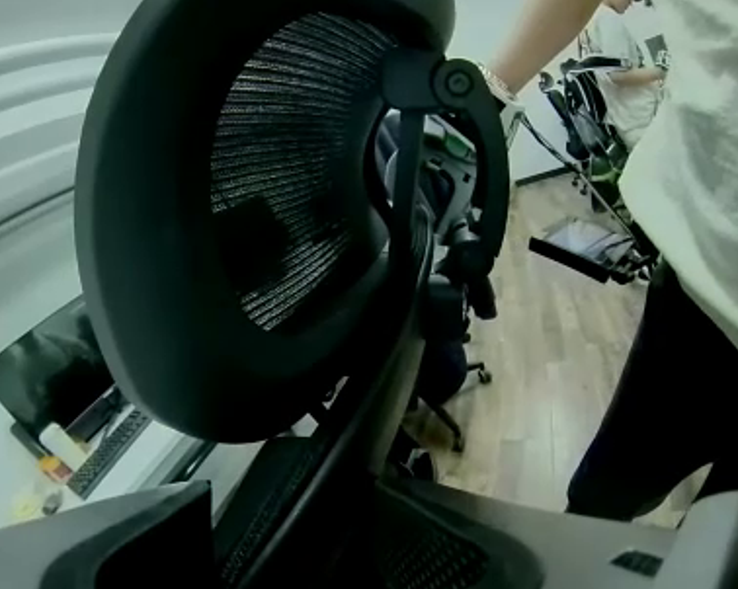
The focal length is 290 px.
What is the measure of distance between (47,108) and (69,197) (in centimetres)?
46.6

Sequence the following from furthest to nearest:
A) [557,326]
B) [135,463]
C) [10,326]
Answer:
1. [557,326]
2. [10,326]
3. [135,463]

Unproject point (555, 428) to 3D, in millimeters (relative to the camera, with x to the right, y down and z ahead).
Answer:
(745, 479, 1039)

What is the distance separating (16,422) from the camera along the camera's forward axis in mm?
444

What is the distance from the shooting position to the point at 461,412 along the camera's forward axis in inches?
49.80

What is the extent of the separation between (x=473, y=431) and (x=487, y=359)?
43.2cm

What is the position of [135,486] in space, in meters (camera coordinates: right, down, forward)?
(-0.508, 0.435, 0.437)

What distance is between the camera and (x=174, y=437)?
57.5 cm

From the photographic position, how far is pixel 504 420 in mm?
1155

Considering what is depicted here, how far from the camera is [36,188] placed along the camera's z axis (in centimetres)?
76.2

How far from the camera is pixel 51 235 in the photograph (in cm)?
90.0

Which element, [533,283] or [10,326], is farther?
[533,283]

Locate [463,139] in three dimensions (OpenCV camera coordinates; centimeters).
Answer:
(10.2, -16.0, 30.3)

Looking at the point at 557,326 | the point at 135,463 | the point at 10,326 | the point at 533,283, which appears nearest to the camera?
the point at 135,463

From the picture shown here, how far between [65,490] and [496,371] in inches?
69.47

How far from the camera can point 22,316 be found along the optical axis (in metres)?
0.720

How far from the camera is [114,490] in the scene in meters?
0.426

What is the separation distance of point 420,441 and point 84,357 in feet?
4.564

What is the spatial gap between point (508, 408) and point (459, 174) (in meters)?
1.163

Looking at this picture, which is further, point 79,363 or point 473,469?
point 473,469

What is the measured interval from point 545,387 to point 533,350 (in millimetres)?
248

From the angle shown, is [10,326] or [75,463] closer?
[75,463]

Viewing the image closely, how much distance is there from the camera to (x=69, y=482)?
0.433m
